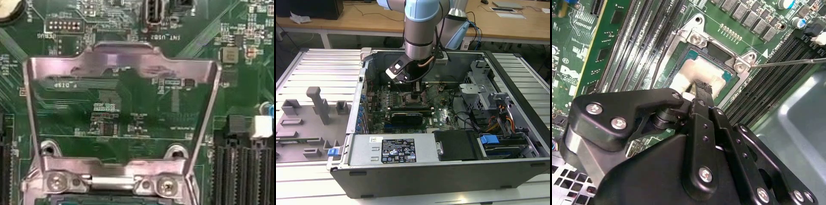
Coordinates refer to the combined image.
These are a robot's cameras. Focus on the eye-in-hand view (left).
### Quick sanity check: the cpu cover at (120, 56) more than 40 centimeters out from the camera? (yes/no)
no

### If I'm looking through this camera, how far away is the spot at (130, 171) (cm)? Digits only.
16.6

### Is the spot at (116, 32) less than 30 centimeters away from where the picture was taken? (yes/no)
yes

### How much distance separates the camera from the spot at (11, 48) (cm)? Digits only.
16.5

### Looking at this photo, what's the depth of the spot at (36, 38) (cm)? Digits only.
16.7

### I want to know how far the cpu cover at (120, 56) is from the spot at (240, 92). (in cm) Digits only.
5.4

### What's the range from the camera to the spot at (87, 75) (cm)? Digits only.
16.8

